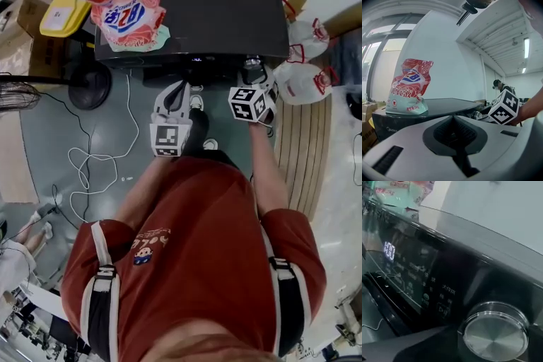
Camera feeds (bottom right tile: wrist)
What distance separates point (526, 202) from the round brushed-metal dial @ (496, 335)?
=> about 88.5 cm
Estimate depth: the black washing machine @ (473, 264).
=> about 10.2 cm
Tell me how far into the scene point (539, 318) sits, measured from the camera.
=> about 8.7 cm
How far off is point (487, 284) from the black washing machine @ (473, 264)?
=> about 2.3 cm
From where this photo was taken, how far away is the round brushed-metal dial @ (496, 335)?
=> about 8.2 cm
